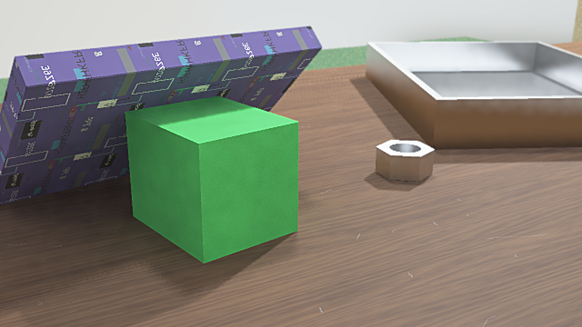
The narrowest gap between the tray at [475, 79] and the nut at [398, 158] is 1.5 inches.
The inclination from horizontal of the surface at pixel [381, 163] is 90°.
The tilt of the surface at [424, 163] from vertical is 0°.
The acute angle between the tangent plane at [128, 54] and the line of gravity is 44°.
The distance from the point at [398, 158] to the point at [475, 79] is 12.3 inches.
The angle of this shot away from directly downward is 71°.
